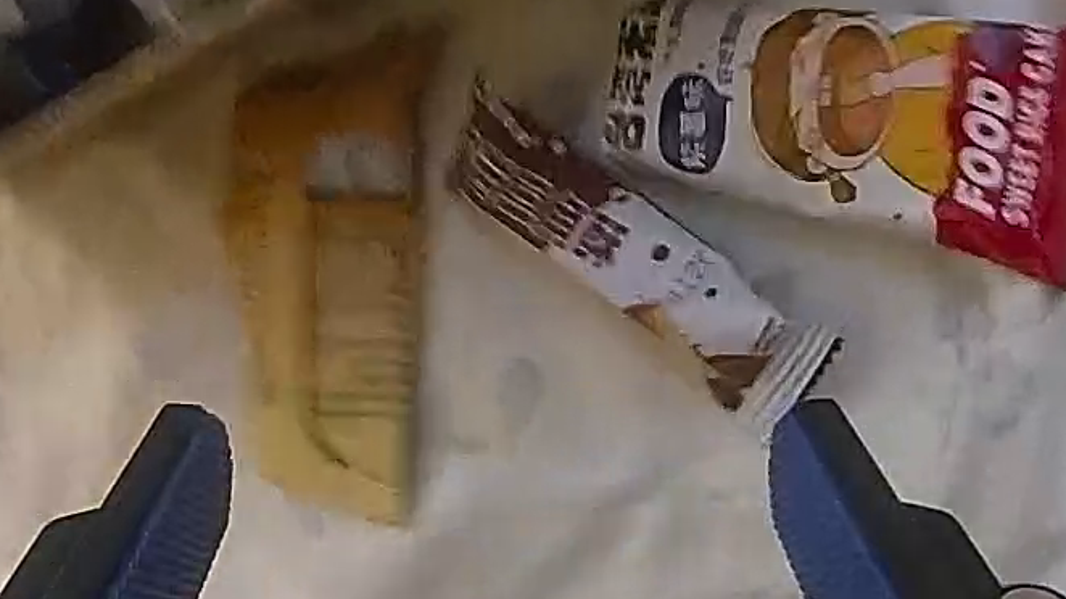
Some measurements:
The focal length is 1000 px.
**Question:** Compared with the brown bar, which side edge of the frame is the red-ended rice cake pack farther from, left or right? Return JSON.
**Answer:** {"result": "left"}

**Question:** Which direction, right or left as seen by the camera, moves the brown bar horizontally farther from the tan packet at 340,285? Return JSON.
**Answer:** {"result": "right"}

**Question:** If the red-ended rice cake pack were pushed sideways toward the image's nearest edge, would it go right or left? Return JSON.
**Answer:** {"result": "right"}

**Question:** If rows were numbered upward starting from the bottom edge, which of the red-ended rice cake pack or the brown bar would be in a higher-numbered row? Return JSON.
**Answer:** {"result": "the red-ended rice cake pack"}

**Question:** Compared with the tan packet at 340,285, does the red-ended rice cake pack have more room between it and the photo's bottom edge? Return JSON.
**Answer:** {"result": "yes"}

